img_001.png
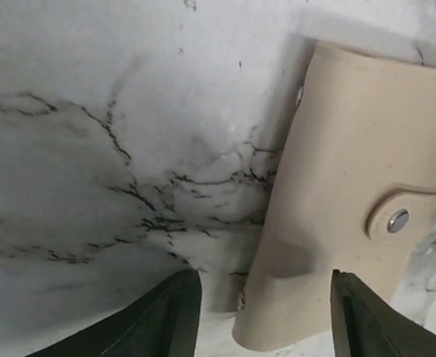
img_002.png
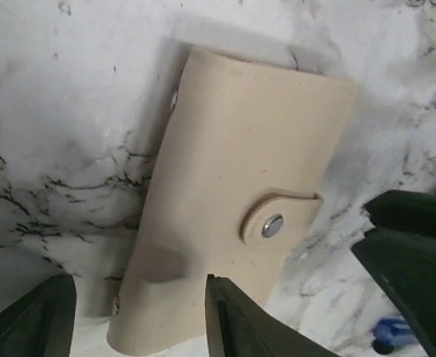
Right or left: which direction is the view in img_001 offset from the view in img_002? Left
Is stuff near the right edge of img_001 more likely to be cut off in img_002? No
